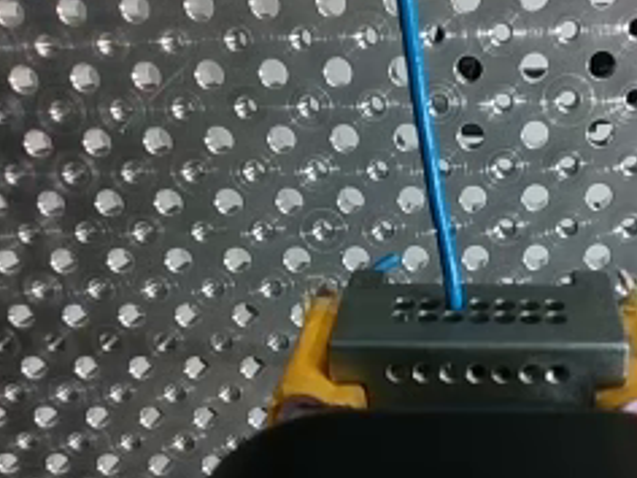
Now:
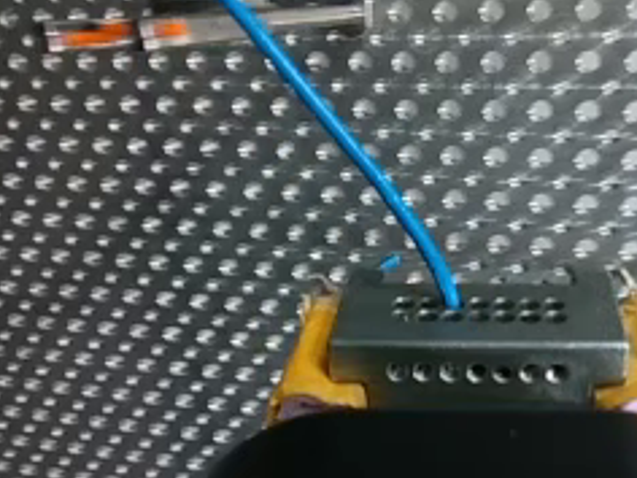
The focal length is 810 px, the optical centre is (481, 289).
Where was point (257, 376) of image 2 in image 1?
out of view
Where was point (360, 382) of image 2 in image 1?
moved
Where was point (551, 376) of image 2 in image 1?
moved
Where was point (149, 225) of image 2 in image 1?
out of view
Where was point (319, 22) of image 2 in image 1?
out of view
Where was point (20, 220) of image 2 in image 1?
out of view
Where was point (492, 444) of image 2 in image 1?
on the gripper
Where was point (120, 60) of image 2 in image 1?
out of view
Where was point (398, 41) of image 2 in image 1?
out of view
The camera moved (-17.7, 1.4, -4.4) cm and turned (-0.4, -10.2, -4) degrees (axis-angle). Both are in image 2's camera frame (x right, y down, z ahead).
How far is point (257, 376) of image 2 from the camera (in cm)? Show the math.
Match in image 1: out of view, so can't triangulate
Estimated depth ~ 43.2 cm
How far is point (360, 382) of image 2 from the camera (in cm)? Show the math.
Match in image 1: it moved, so can't triangulate
Estimated depth ~ 12.0 cm
